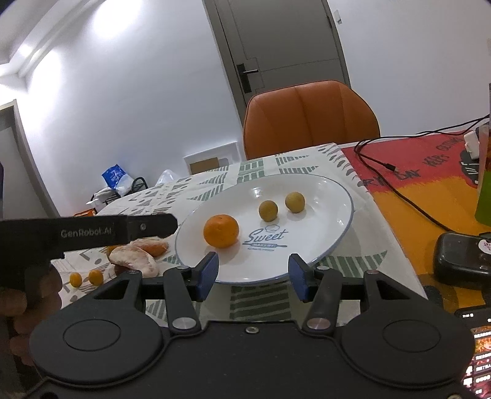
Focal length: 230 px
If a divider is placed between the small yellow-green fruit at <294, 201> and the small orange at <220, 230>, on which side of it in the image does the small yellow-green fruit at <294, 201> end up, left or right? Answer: right
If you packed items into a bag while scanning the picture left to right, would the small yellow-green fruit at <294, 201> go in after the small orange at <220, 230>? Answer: yes
